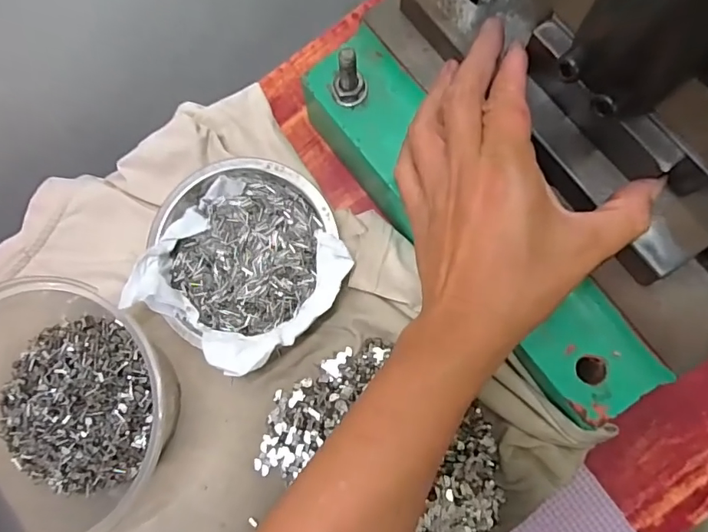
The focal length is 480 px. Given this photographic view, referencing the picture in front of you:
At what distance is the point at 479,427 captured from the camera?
0.293 metres

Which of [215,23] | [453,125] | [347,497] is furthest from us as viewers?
[215,23]

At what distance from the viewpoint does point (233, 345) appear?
273 millimetres

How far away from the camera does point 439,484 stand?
0.284 m

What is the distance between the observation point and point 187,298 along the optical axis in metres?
0.307

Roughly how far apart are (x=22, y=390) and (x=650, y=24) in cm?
35.6

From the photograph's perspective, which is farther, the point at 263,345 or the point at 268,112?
the point at 268,112

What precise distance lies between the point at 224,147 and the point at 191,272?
0.089 metres

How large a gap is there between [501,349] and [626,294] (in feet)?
0.272

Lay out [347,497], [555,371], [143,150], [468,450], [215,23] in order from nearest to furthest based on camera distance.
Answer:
1. [347,497]
2. [555,371]
3. [468,450]
4. [143,150]
5. [215,23]

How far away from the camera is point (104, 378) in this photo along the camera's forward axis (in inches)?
10.77

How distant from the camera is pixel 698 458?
30.2 cm

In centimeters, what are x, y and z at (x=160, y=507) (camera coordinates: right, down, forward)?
(-12.2, 15.2, 28.6)

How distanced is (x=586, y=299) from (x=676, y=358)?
4.8 centimetres

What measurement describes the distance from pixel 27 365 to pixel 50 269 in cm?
7.3

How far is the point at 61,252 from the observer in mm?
322

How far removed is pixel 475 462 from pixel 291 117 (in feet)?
0.848

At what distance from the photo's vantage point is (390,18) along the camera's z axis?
0.942ft

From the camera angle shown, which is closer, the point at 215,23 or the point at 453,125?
the point at 453,125

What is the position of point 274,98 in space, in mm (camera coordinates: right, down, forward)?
(-58, -119, 351)

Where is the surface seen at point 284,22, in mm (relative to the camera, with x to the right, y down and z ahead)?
(-64, -217, 445)

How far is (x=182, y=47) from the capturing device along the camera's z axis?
39.6cm

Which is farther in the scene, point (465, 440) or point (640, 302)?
point (465, 440)
